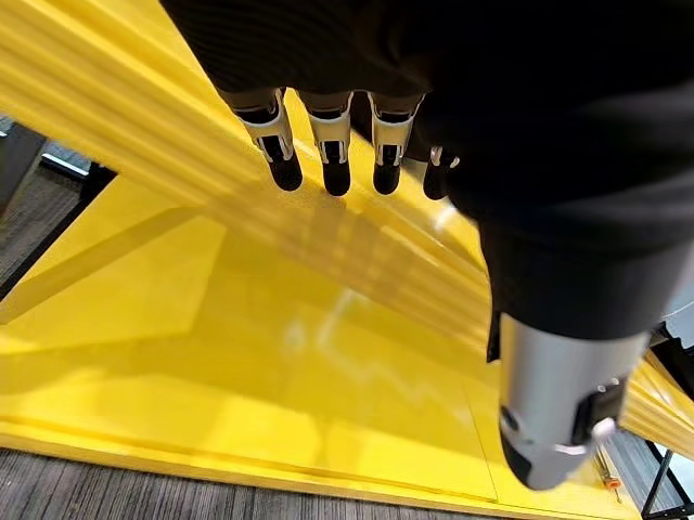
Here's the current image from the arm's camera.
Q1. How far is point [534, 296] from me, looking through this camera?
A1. It's roughly 0.060 m from the lens.

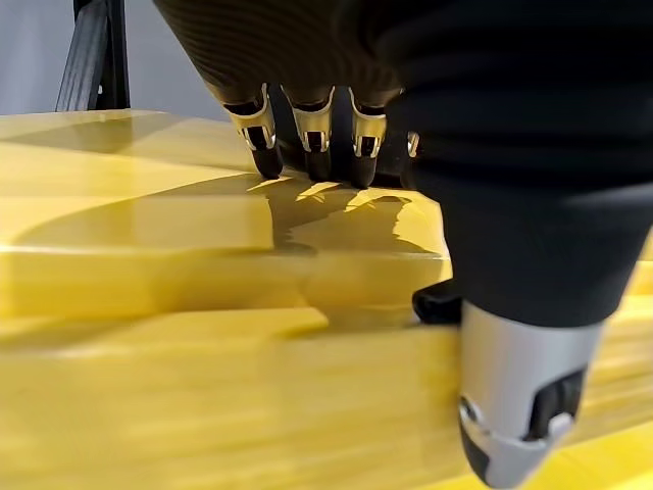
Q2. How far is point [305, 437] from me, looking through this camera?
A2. It's roughly 0.082 m from the lens.

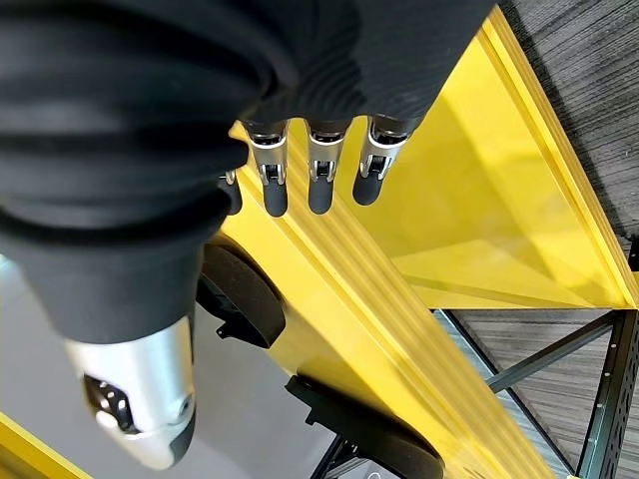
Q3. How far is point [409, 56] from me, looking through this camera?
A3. It's roughly 0.070 m from the lens.

